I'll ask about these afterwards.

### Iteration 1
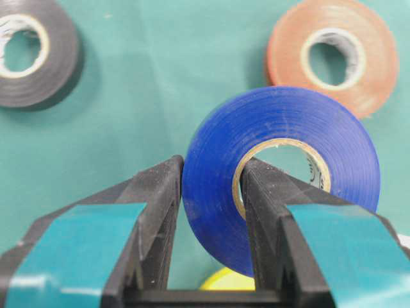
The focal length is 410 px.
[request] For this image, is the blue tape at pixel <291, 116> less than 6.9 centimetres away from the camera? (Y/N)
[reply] N.

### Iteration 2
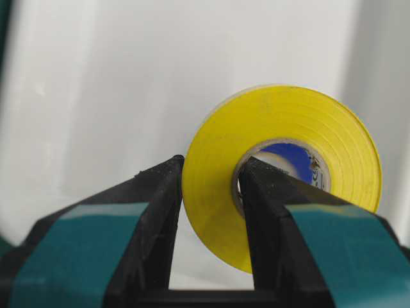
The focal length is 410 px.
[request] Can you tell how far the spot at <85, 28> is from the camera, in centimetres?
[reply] 25.4 centimetres.
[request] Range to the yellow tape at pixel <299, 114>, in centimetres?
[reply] 13.1 centimetres.
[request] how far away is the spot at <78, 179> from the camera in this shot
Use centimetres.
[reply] 25.8 centimetres.
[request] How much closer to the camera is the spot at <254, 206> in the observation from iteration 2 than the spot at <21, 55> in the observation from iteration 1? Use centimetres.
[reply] 13.3 centimetres.
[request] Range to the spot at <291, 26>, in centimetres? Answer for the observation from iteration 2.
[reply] 24.7 centimetres.
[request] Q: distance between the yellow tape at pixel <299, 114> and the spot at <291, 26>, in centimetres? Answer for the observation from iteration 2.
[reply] 13.5 centimetres.
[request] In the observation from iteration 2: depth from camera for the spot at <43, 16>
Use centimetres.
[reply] 23.6 centimetres.
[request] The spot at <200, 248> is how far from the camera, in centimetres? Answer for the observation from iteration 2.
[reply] 24.5 centimetres.
